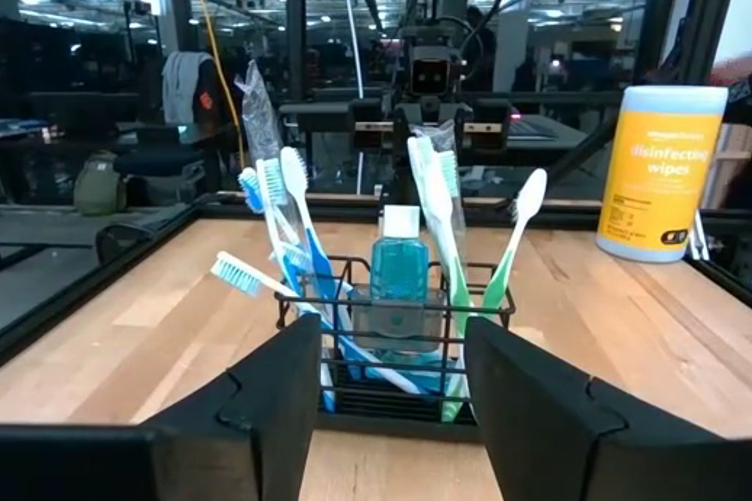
The blue bottle at [399, 250] is positioned to the gripper's right.
The range from the camera to the blue bottle at [399, 250] is 29.5 centimetres.
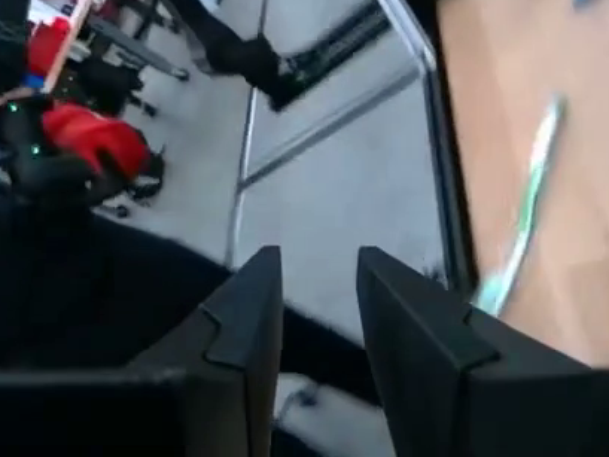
The green-white toothbrush at [498, 283] is positioned to the gripper's right.
The range from the camera to the green-white toothbrush at [498, 283] is 35.5 centimetres.
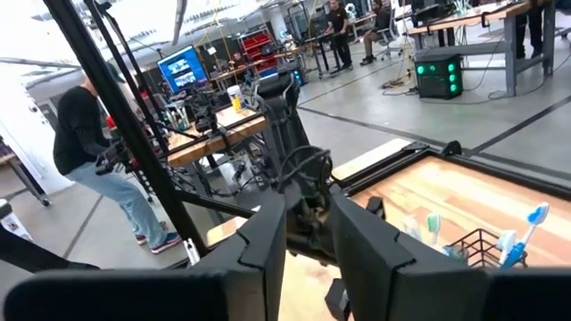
The blue-and-white toothbrush at [536, 218] is positioned to the gripper's right.
The range from the camera to the blue-and-white toothbrush at [536, 218] is 37.6 centimetres.
